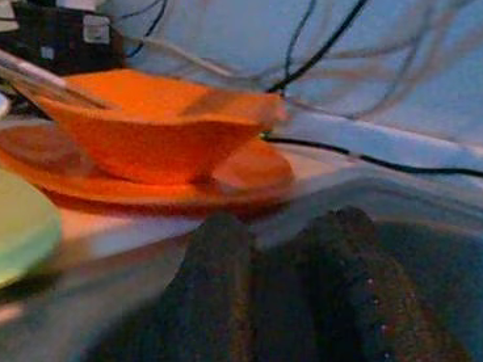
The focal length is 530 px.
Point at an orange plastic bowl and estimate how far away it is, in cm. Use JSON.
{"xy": [173, 129], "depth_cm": 30.3}
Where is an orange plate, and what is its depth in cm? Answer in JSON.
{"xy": [252, 179], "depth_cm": 38.3}
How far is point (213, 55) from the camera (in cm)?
60.0
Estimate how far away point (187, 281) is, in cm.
7.8
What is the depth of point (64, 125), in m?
0.31
